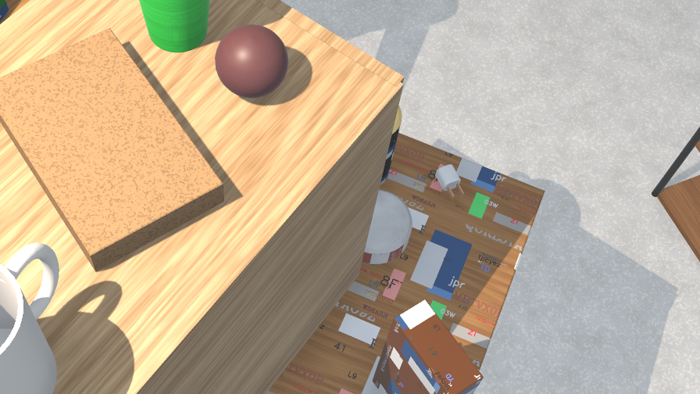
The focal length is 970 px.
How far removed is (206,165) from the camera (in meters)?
0.700

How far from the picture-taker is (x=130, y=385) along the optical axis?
0.644m

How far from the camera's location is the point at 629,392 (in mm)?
2032

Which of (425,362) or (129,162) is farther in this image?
(425,362)

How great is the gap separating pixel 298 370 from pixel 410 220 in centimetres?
21.4

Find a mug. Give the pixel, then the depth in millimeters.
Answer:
(26, 338), 559 millimeters

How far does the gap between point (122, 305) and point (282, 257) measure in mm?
145

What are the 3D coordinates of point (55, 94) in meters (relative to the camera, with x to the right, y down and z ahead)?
(-0.219, -0.076, 0.718)

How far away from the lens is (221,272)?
2.264 feet

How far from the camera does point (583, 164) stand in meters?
2.307

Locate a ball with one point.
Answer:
(251,61)

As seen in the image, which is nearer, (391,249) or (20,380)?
(20,380)

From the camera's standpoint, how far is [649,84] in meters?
2.447

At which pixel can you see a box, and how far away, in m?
[105,148], 0.700 m

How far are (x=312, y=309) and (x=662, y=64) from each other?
5.819 feet

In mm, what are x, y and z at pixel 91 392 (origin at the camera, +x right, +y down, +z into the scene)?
(-171, 129, 639)

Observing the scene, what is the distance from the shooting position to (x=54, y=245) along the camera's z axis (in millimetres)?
689

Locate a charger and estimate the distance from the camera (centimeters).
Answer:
(448, 179), 115.8 centimeters

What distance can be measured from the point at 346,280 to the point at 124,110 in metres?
0.409

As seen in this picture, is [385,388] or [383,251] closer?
[385,388]

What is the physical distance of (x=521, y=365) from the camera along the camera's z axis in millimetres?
2040
